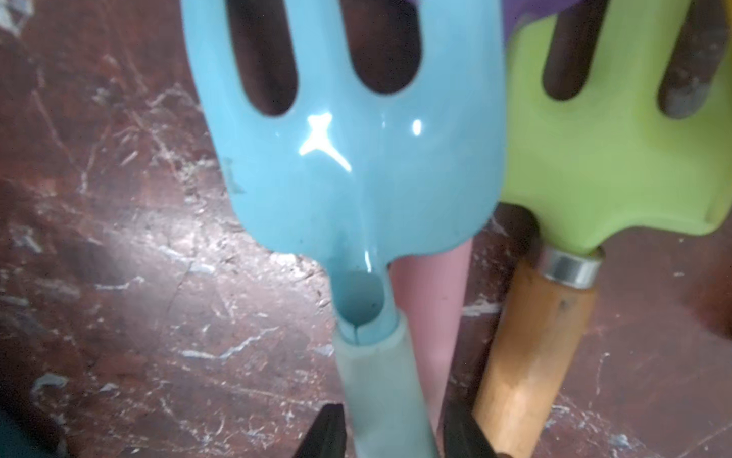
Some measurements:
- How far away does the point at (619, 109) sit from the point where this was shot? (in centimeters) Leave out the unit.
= 8.2
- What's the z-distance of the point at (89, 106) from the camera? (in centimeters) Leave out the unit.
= 9.4
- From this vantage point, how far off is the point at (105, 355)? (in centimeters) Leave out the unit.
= 13.0
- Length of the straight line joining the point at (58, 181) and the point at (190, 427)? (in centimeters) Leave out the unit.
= 9.8
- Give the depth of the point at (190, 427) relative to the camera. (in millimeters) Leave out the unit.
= 145
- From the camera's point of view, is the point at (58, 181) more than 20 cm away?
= no
